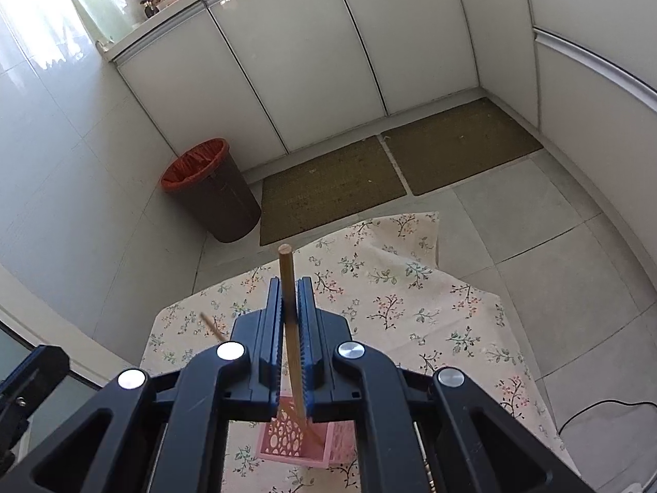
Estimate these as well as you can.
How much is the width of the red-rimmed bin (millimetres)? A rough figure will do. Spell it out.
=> two hundred nineteen millimetres
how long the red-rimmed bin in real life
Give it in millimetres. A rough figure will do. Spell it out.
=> three hundred seventy-two millimetres
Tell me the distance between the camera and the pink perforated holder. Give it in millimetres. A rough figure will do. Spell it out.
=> two hundred sixty-nine millimetres
